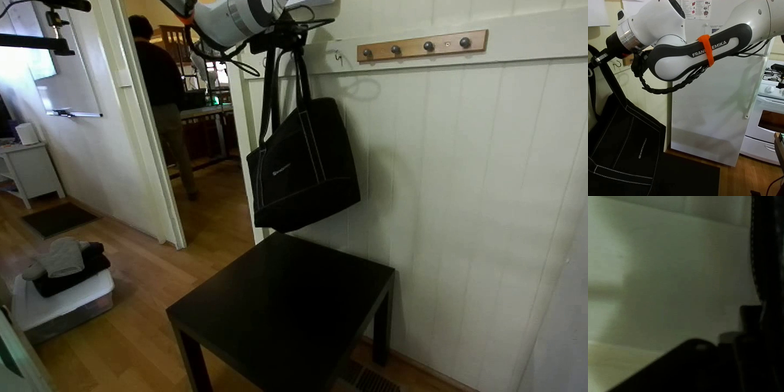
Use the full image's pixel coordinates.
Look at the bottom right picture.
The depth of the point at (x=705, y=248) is 20.3 centimetres.
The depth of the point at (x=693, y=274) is 19.9 centimetres.
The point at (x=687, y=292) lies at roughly 19.6 centimetres from the camera.
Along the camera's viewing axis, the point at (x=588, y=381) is 19.1 centimetres out.
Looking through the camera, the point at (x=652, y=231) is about 19.9 centimetres away.
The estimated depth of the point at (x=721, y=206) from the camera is 23.1 centimetres.
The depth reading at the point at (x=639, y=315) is 18.8 centimetres.
